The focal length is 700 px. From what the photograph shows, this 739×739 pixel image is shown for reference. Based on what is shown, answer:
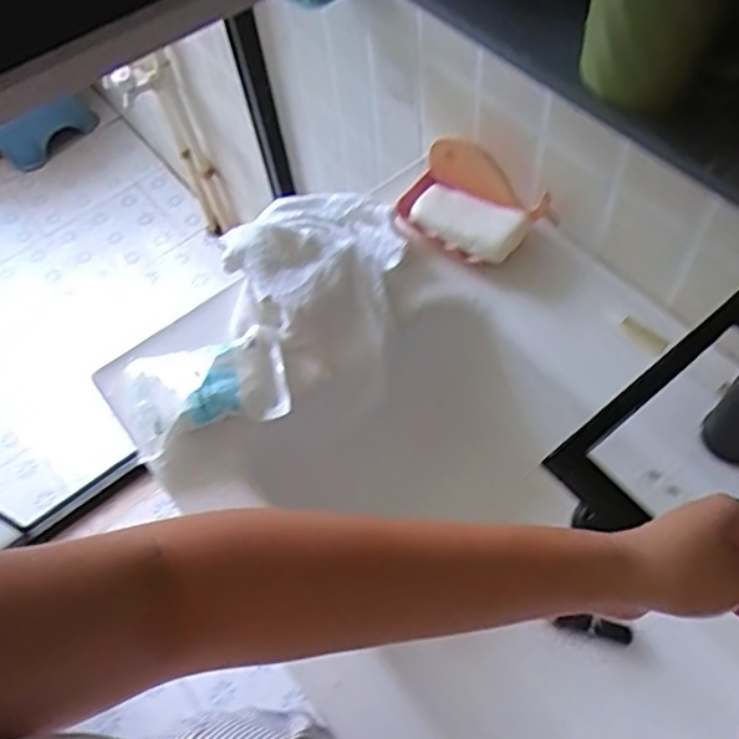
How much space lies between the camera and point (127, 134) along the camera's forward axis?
6.958 ft

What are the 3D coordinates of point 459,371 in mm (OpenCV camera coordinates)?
(90, 2, 706)

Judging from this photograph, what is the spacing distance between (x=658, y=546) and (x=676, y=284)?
0.36 metres

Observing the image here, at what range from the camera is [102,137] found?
2149 mm

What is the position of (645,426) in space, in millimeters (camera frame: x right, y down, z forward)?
(248, 51, 633)

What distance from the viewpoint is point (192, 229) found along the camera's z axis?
6.293 feet

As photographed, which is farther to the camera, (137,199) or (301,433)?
(137,199)

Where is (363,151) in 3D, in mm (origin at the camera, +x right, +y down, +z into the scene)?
(-8, -314, 1014)

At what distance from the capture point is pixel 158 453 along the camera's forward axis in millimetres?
642

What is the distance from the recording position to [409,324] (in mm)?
713

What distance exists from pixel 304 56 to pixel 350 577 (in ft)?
2.73

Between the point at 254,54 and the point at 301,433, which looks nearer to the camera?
the point at 301,433

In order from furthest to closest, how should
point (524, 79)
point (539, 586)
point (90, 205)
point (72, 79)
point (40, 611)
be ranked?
1. point (90, 205)
2. point (524, 79)
3. point (539, 586)
4. point (72, 79)
5. point (40, 611)

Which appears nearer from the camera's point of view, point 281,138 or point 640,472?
point 640,472

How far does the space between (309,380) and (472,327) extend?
0.563 feet

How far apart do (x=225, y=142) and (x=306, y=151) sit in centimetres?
46.9

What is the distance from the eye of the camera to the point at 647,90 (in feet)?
1.47

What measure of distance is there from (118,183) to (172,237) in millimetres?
248

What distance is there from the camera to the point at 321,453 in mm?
697

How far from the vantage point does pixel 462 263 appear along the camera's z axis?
71.7 cm

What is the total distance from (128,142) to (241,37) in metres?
1.25

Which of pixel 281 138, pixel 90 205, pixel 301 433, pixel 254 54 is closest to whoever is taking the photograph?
pixel 301 433

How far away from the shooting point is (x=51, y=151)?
7.078ft
